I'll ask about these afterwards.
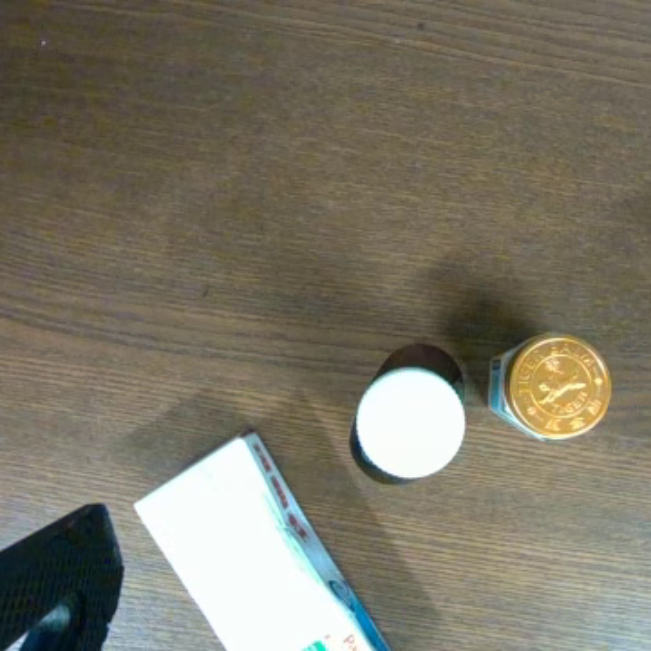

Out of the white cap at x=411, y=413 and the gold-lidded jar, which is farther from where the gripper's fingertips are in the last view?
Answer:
the gold-lidded jar
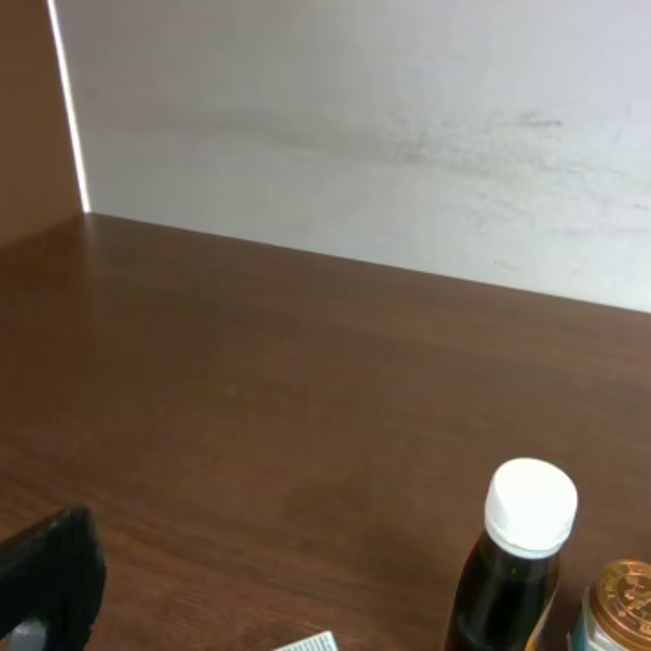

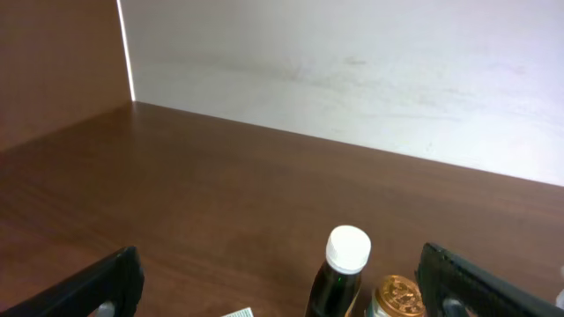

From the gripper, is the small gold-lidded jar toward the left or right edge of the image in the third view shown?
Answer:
right
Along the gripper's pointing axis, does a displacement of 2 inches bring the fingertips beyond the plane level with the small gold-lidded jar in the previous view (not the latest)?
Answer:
nope
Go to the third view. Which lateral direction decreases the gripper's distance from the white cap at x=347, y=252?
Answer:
right
